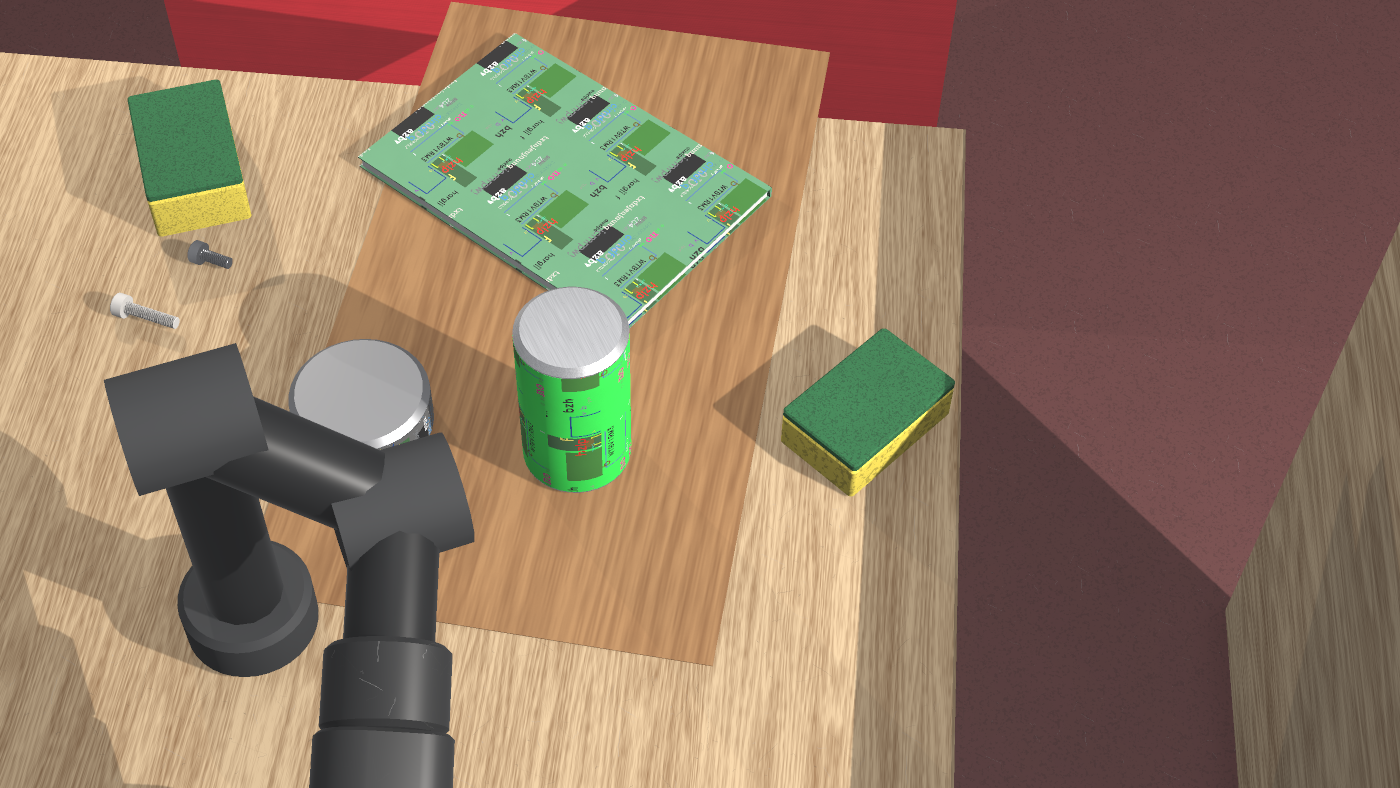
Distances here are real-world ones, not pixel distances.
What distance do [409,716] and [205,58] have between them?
1.11m

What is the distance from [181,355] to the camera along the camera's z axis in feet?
4.13

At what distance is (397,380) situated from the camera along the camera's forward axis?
47.53 inches

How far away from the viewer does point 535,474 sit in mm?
1201

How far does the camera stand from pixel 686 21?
177.8cm

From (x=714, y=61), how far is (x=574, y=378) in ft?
1.31

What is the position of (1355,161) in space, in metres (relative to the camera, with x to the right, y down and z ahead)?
(0.733, -0.260, 2.234)

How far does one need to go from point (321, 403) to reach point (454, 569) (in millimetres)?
130

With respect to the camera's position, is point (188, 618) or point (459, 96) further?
point (459, 96)

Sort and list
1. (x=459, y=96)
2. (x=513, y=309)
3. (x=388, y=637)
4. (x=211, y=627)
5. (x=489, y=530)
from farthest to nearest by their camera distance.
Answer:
1. (x=459, y=96)
2. (x=513, y=309)
3. (x=489, y=530)
4. (x=211, y=627)
5. (x=388, y=637)

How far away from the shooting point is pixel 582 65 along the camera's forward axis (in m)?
1.42

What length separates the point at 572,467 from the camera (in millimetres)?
1177

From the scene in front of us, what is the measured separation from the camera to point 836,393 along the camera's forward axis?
1210mm

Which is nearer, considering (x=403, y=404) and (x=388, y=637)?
(x=388, y=637)

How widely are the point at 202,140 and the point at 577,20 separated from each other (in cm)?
29.3

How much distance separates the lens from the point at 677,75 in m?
1.42

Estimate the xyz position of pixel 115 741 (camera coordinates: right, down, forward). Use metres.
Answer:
(-0.322, 0.191, 1.100)
